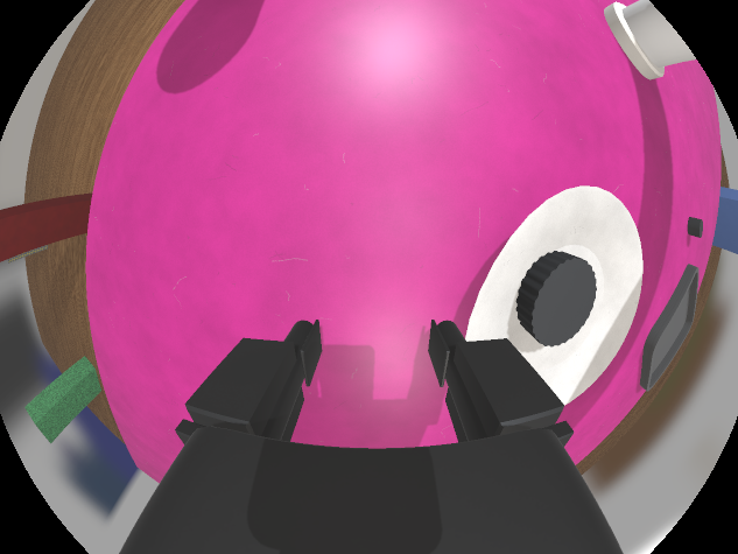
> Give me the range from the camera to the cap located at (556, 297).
about 4.1 in
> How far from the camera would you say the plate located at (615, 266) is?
about 4.5 in
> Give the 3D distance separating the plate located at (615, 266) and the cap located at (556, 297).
about 3.2 in
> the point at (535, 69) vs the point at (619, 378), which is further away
the point at (619, 378)
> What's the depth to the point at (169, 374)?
about 6.1 in
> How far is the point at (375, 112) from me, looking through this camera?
about 4.0 in
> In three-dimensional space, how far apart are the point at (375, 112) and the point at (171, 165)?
about 5.0 in
